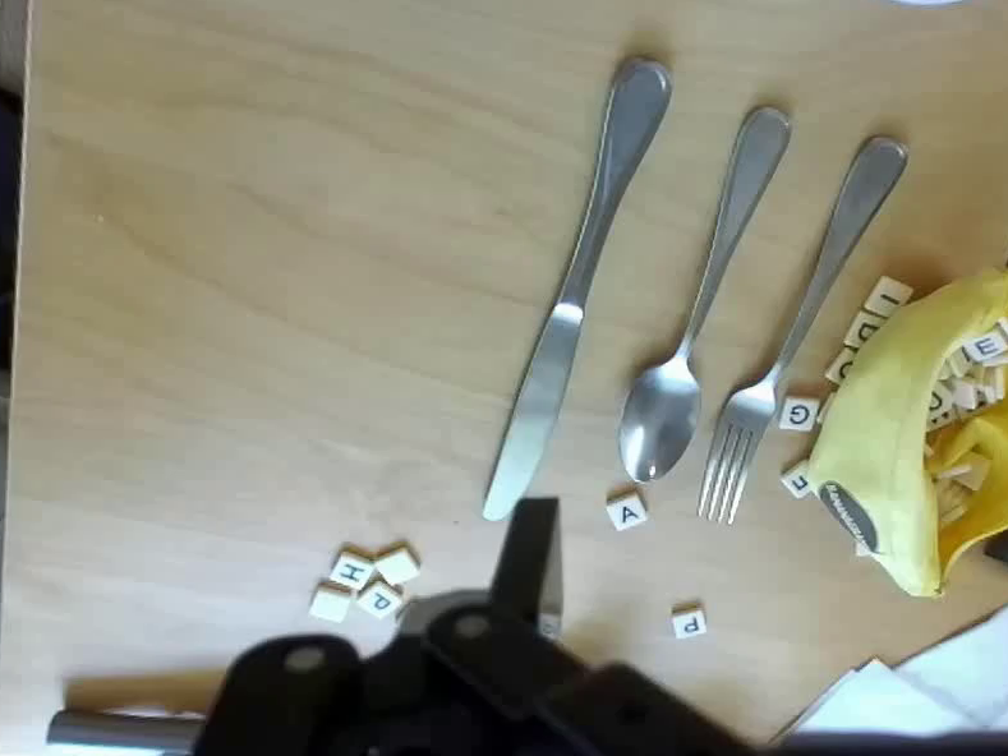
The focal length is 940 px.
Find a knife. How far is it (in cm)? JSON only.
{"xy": [638, 100], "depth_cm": 41.2}
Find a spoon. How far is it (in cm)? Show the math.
Pixel: (666, 393)
Endpoints: (639, 480), (763, 107)
Size in pixels = √((763 − 639)² + (480 − 107)²) = 393 px
Actual size ≈ 19.4 cm
Depth = focal length × actual size / size in pixels = 940 × 19.4 / 393 = 46.4 cm
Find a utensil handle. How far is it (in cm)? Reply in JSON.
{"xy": [882, 157], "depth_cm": 43.7}
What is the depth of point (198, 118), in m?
0.397
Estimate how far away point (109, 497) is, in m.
0.479
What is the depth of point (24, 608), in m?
0.505
